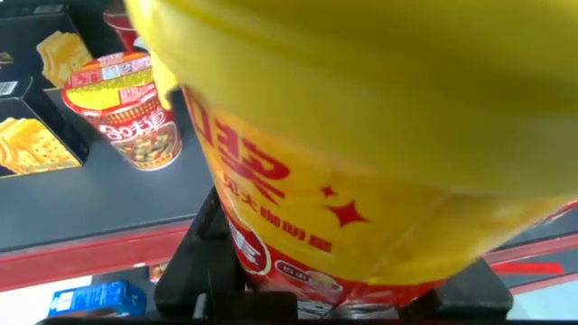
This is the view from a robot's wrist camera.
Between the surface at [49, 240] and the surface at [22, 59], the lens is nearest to the surface at [49, 240].
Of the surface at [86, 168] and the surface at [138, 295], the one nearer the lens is the surface at [86, 168].
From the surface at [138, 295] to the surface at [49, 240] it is 36.0 centimeters.
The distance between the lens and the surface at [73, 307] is 53.2 centimeters.
